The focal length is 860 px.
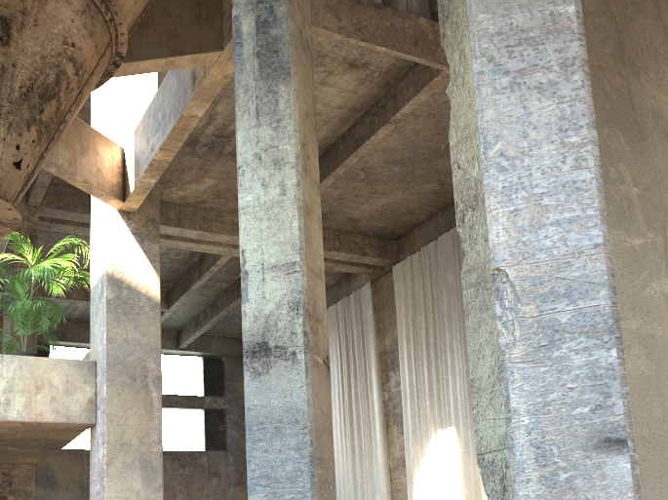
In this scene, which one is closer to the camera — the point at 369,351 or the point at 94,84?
the point at 94,84

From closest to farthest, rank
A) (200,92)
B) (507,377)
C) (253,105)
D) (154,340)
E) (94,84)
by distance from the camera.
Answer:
(507,377) → (253,105) → (94,84) → (200,92) → (154,340)

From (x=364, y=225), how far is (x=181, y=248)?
4.14 m

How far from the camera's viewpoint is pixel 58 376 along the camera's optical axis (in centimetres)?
941

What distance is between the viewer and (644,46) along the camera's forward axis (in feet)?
13.0

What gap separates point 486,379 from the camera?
3.56 m

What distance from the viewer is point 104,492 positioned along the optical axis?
8.79m

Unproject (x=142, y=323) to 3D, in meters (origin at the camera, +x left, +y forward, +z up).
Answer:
(2.11, 9.66, -0.82)

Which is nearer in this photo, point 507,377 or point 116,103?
point 507,377

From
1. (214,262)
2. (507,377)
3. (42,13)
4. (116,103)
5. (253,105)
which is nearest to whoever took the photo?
(507,377)

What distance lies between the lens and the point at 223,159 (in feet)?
55.5

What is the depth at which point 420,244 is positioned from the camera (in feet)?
66.0

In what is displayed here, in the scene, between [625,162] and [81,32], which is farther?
[81,32]

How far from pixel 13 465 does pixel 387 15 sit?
32.6 feet

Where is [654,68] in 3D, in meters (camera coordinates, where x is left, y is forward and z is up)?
(-1.45, 3.97, 0.81)

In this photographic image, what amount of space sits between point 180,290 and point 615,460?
69.3 feet

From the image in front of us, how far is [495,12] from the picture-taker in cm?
263

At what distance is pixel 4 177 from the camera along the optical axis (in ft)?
16.5

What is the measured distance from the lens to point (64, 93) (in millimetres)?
5307

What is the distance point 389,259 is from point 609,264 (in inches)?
728

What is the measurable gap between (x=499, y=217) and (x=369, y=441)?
743 inches

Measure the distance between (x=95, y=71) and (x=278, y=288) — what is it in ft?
7.60

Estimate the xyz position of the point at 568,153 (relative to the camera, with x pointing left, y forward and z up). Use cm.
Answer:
(-65, 242, 26)
